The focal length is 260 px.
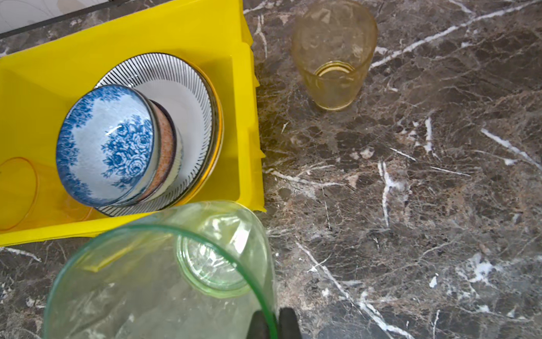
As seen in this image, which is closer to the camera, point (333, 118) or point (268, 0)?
point (333, 118)

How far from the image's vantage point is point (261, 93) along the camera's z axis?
14.50 inches

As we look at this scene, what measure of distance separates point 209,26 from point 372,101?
0.224 meters

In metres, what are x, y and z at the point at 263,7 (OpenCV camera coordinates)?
(-0.011, -0.229, 0.399)

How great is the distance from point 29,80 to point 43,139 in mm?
84

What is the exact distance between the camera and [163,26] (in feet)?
1.076

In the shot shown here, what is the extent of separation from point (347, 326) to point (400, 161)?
18.3 cm

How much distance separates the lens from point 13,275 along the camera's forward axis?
1.345 ft

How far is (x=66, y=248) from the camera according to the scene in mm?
396

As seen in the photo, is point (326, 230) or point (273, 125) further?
point (273, 125)

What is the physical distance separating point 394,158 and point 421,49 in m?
0.137

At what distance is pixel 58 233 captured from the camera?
0.923ft

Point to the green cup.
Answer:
(145, 307)

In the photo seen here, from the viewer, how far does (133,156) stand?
306 millimetres

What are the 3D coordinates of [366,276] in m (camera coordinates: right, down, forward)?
(0.106, 0.111, 0.286)

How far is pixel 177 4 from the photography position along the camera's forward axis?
0.308 metres

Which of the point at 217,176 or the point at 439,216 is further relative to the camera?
the point at 217,176

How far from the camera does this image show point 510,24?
30.5 centimetres
